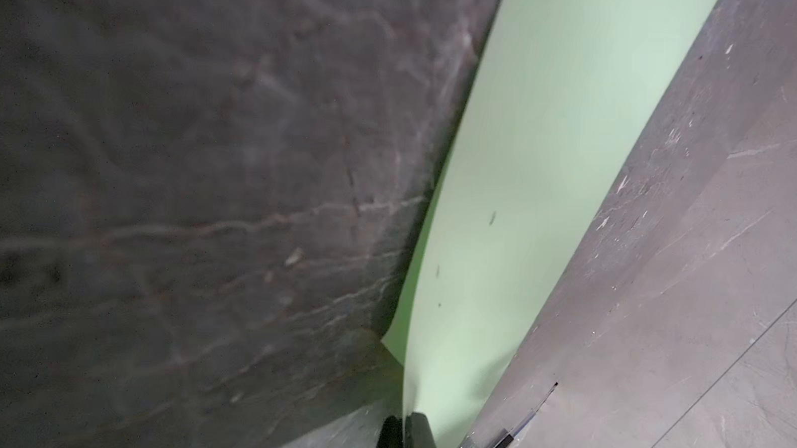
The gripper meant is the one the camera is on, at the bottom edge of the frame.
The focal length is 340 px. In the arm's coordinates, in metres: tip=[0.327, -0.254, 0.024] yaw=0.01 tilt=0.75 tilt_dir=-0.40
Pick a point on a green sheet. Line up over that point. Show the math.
Green sheet: pixel (599, 23)
Going straight down, the gripper lands at: (374, 402)
Gap right in the image ≈ 0.060 m
Gap up in the image ≈ 0.085 m
Image right, in the arm's axes = (cos(yaw), sin(yaw)) = (cos(0.01), sin(0.01)) = (1.000, 0.010)
Image up, in the arm's axes = (-sin(yaw), cos(yaw)) = (-0.010, 1.000)
Move = gap right × image right + gap up × image up = 0.060 × (1.000, 0.010) + 0.085 × (-0.010, 1.000) = (0.059, 0.086) m
Target = tip + move = (0.327, -0.254) + (0.059, 0.086) = (0.386, -0.168) m
Length of the move = √(0.059² + 0.086²) = 0.104 m
Lined up before moving (within 0.02 m)? 0.104 ≥ 0.02, so no
